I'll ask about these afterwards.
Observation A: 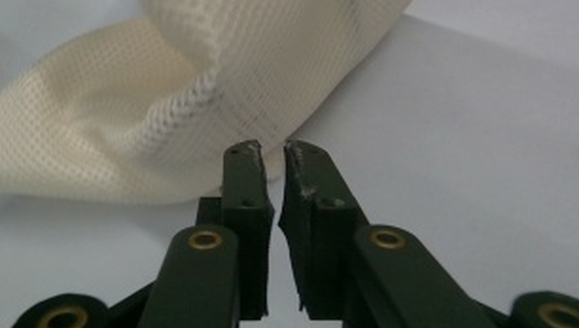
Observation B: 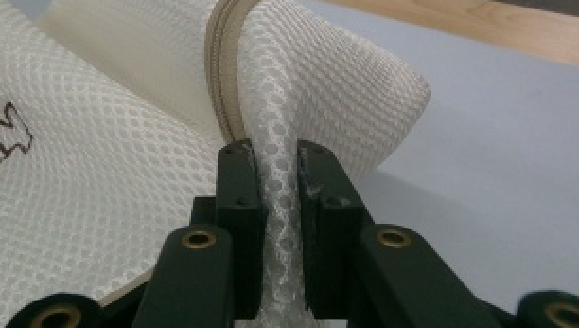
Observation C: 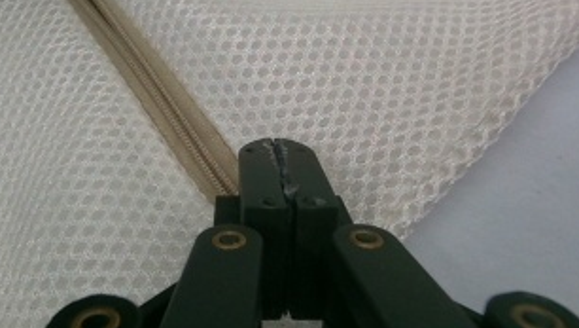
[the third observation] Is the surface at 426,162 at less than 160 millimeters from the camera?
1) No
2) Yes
2)
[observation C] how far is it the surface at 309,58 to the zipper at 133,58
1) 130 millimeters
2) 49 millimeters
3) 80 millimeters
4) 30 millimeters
2)
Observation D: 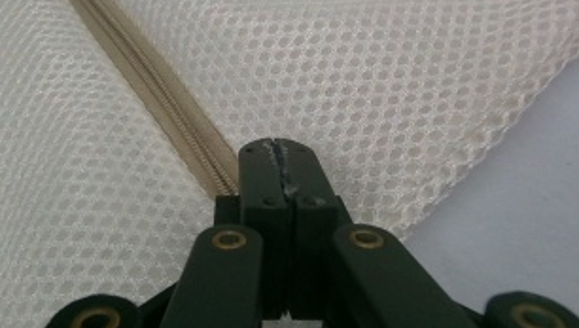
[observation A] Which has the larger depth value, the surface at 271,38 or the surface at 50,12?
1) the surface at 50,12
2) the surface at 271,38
1)
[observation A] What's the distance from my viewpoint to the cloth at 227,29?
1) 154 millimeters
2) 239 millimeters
1)
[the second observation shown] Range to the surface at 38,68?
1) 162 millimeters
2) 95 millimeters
1)
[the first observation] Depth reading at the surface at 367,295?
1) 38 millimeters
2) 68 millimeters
2)
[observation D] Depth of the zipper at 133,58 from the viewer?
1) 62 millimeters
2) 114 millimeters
2)
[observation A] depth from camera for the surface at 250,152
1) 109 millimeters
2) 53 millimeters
1)
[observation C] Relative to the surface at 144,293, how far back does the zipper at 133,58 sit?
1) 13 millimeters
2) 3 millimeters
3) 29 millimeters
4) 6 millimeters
3)
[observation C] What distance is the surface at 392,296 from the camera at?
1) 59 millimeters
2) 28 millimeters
1)
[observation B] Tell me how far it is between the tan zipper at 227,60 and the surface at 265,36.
16 millimeters
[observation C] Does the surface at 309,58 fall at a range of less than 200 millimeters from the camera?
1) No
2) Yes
2)
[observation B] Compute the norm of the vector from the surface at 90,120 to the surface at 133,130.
22 millimeters
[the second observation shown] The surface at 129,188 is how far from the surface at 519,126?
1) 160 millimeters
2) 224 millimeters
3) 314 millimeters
2)
